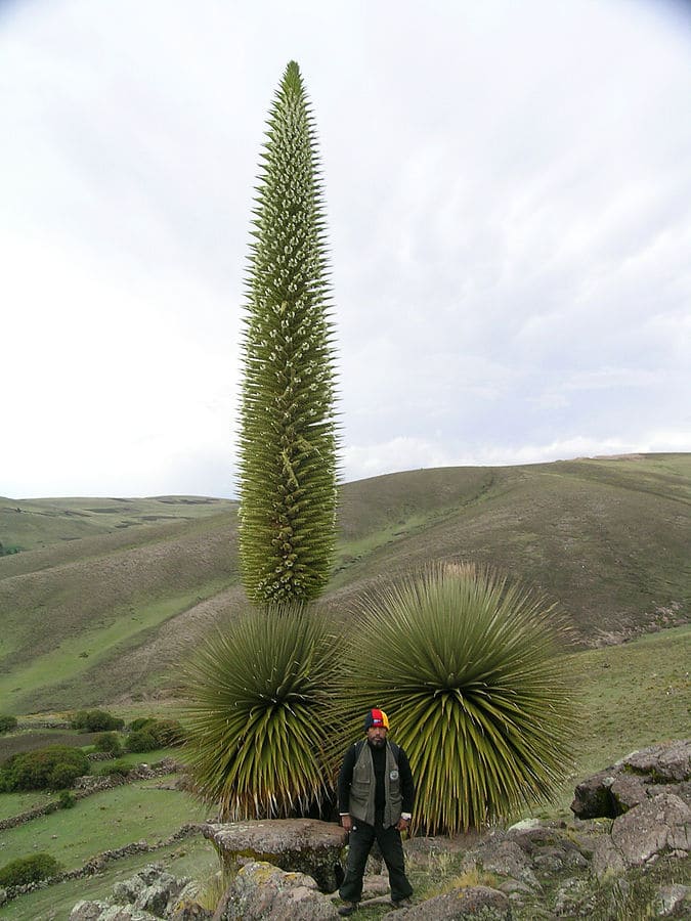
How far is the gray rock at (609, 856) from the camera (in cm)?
482.0
